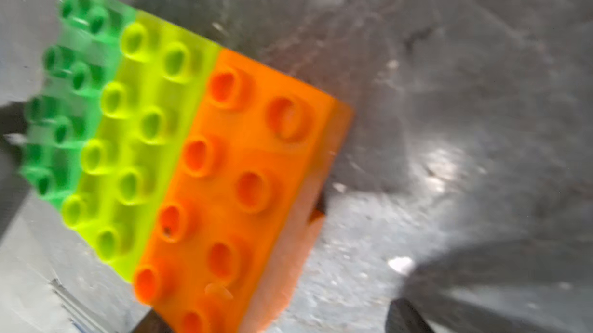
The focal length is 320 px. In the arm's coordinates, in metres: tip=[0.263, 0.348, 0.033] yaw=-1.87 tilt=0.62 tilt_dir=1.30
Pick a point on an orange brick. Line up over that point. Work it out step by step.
Orange brick: at (248, 194)
Where the gripper would land: (328, 260)
Error right in the image: about -0.005 m
Error up in the image: about 0.043 m
Image right, in the arm's axes = (cos(yaw), sin(yaw)) = (cos(-1.87), sin(-1.87)) = (-0.295, -0.956)
Image up, in the arm's axes = (-sin(yaw), cos(yaw)) = (0.956, -0.295)
Move = error right * image right + error up * image up = -0.005 * (-0.295, -0.956) + 0.043 * (0.956, -0.295) = (0.043, -0.008) m
Goal = tip + move = (0.263, 0.348) + (0.043, -0.008) = (0.306, 0.340) m
Length of the move = sqrt(0.043^2 + (-0.008)^2) = 0.044 m
Lined up to begin with (within 0.02 m)? 0.044 >= 0.02, so no
